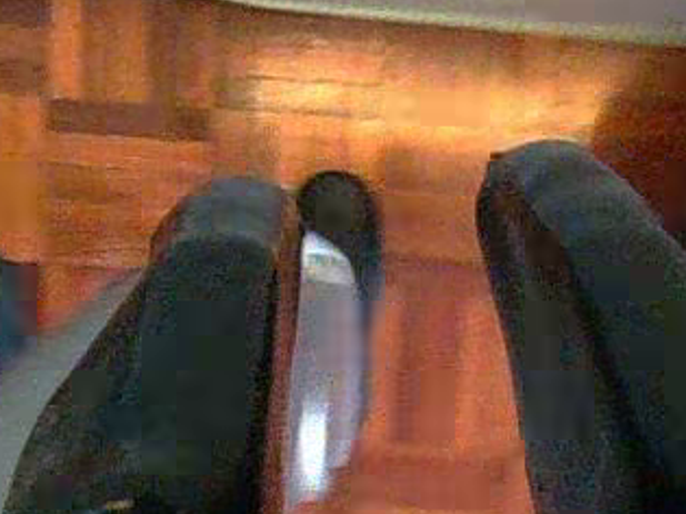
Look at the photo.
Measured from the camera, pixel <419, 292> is 67.0 centimetres away.
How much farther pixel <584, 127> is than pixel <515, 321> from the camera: 54.3 centimetres.
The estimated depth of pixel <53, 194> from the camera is 68.2 centimetres.
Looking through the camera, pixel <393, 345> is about 67.8 centimetres away.
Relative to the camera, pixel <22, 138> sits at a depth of 67.8 centimetres.
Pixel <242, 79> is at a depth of 65.3 centimetres.
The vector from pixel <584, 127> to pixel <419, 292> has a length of 17.3 centimetres.
